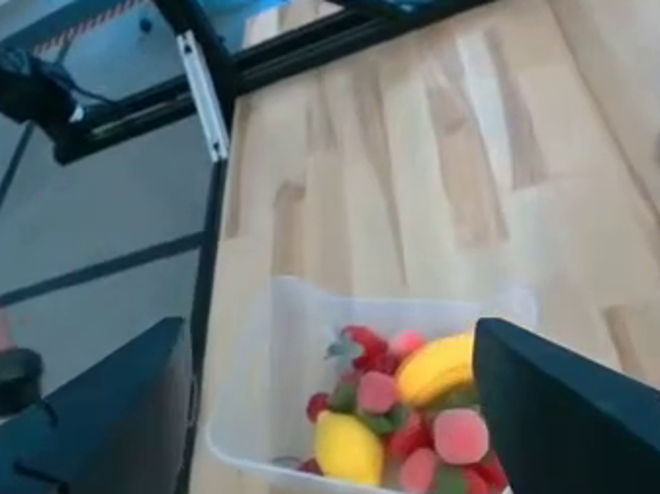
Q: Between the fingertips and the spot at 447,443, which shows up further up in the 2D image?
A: the fingertips
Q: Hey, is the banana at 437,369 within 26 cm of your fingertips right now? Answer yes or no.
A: no
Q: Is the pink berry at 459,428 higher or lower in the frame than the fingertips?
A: lower
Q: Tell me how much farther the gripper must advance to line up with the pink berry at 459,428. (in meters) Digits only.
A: 0.22
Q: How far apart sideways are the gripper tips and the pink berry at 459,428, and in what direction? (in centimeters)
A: right by 9
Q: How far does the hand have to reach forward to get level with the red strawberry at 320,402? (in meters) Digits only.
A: 0.29
